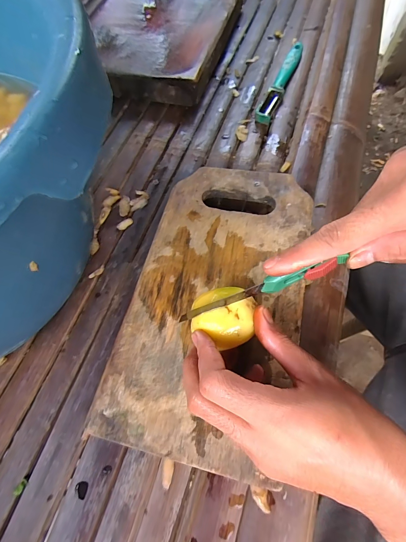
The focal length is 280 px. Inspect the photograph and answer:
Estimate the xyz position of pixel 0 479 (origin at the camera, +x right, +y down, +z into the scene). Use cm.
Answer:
(-16.1, 16.6, 22.3)

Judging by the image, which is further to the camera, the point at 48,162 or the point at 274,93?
the point at 274,93

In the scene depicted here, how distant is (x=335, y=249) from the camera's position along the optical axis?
158 mm

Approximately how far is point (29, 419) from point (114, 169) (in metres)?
0.28

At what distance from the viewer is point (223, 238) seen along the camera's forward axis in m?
0.28

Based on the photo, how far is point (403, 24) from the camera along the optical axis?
1.16m

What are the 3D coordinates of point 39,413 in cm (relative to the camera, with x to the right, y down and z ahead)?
(-14.1, 12.2, 24.1)

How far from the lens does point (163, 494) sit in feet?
0.70

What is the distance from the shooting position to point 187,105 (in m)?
0.40

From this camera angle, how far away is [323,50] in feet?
1.42

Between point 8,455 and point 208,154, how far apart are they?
36.9cm

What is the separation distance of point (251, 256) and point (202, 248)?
0.05 metres

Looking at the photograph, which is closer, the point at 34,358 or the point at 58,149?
the point at 58,149

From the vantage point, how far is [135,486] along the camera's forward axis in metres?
0.21

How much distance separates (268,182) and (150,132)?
0.19 metres

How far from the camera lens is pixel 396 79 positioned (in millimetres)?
1298

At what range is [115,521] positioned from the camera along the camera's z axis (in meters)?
0.20

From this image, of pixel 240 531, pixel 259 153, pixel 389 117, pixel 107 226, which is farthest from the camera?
pixel 389 117

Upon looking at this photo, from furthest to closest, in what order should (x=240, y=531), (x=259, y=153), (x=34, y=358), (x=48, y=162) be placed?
1. (x=259, y=153)
2. (x=34, y=358)
3. (x=240, y=531)
4. (x=48, y=162)

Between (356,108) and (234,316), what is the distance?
0.36 meters

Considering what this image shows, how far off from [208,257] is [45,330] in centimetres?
17.2

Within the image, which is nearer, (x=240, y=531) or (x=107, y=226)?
(x=240, y=531)

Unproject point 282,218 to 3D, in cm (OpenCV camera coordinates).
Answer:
(8.0, -5.3, 28.2)
